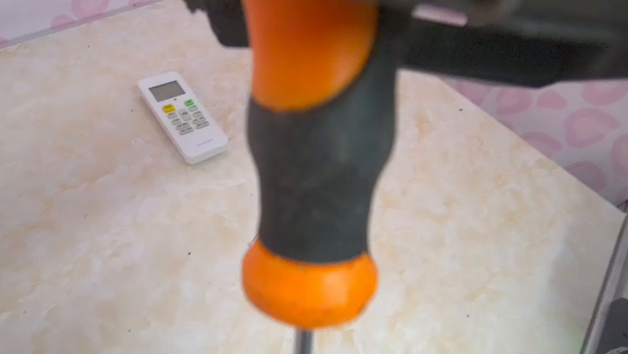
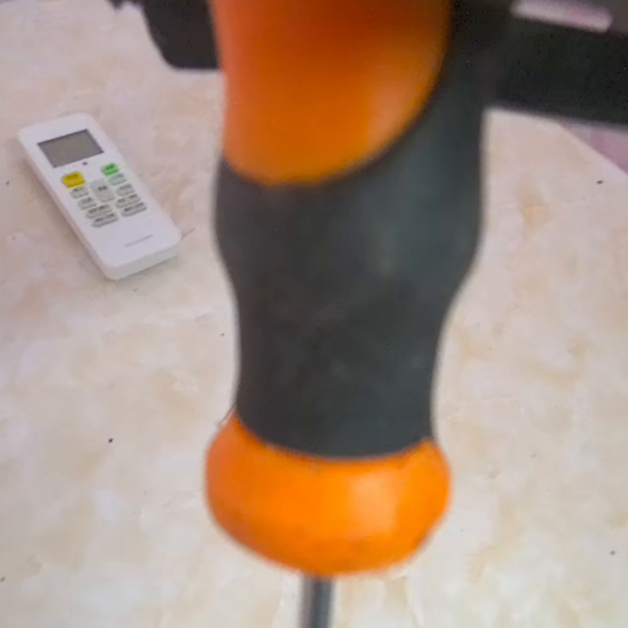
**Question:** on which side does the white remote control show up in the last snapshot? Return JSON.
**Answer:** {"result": "left"}

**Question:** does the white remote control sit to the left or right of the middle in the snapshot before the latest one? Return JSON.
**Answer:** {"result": "left"}

